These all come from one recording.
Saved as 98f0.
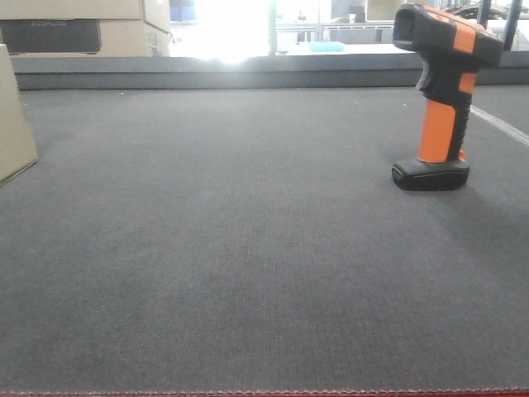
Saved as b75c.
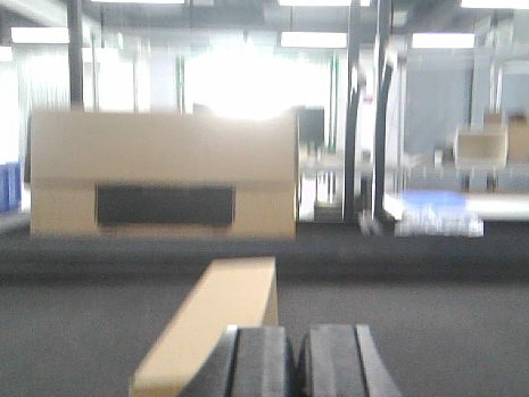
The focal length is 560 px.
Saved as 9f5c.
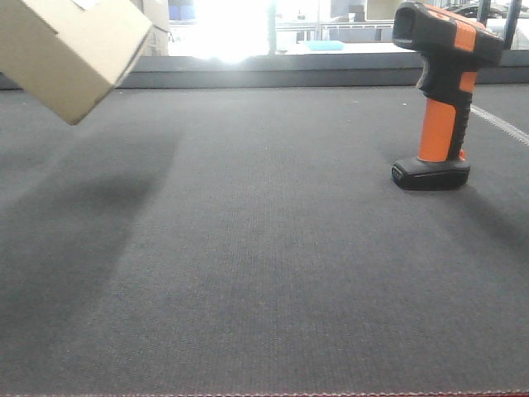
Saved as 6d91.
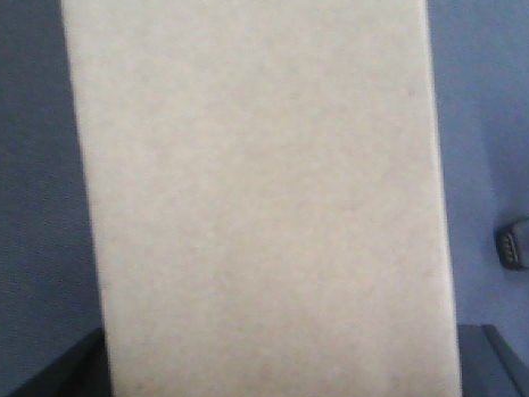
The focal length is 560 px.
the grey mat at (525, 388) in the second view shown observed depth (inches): 22.2
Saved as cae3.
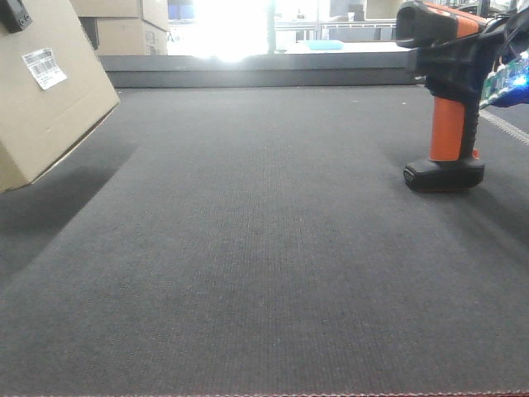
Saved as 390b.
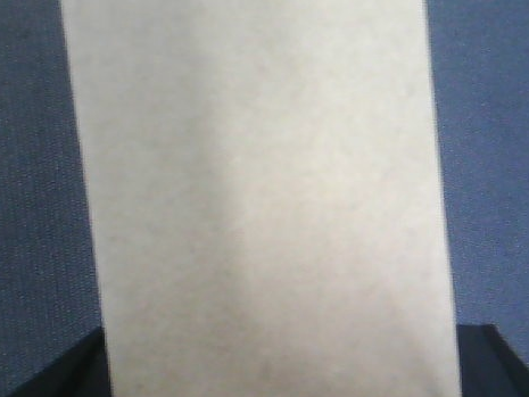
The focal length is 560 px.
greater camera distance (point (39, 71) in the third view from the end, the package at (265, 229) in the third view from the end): point (39, 71) in the third view from the end
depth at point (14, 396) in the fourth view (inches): 3.1
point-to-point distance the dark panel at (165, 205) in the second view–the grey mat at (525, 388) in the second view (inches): 27.0
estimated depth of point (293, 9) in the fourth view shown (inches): 3.0
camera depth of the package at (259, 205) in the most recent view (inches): 3.0
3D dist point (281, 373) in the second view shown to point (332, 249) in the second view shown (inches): 36.5
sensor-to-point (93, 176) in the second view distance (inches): 40.2
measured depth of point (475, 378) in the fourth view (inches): 3.1
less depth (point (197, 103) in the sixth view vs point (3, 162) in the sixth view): point (197, 103) in the sixth view
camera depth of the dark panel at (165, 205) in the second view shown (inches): 41.3
